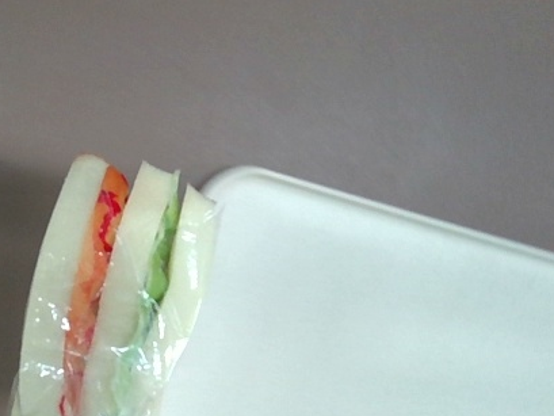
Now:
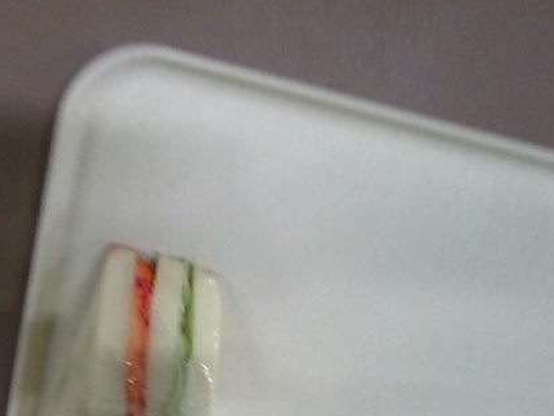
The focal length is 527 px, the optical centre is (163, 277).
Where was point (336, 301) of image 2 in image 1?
[362, 329]
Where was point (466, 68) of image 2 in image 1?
[447, 186]
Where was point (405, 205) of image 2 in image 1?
[408, 268]
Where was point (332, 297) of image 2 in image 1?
[360, 326]
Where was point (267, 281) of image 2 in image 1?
[318, 314]
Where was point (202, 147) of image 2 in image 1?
[282, 227]
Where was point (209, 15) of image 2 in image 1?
[291, 149]
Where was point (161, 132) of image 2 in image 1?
[257, 217]
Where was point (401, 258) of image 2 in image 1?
[405, 302]
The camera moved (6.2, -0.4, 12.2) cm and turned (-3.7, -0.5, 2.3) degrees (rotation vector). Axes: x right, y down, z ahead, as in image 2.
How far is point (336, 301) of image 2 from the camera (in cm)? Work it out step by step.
Same point in image 1: (362, 329)
Lens distortion: small
Corrected for the turn = (362, 329) rotated by (3.7, 0.5, -2.3) degrees = (368, 287)
Disparity in x = 368 - 336 = 32 px
Pixels from centre = 368 - 163 = 205 px
Depth = (focal length * move right - pixels from centre * move ahead) / disparity = (527 * 6.2 - 205 * 12.2) / 32 = (3267.4 - 2501) / 32 = 766.4 / 32 = 23.9 cm
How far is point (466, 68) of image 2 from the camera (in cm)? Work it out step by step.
Same point in image 1: (447, 186)
Lens distortion: small
Corrected for the turn = (447, 186) rotated by (3.7, 0.5, -2.3) degrees = (452, 138)
Disparity in y = 138 - 68 = 70 px
Pixels from centre = 138 - 277 = -139 px
Depth = (focal length * move down - pixels from centre * move ahead) / disparity = (527 * (-0.4) - (-139) * 12.2) / 70 = (-210.8 - (-1695.8)) / 70 = 1485 / 70 = 21.2 cm
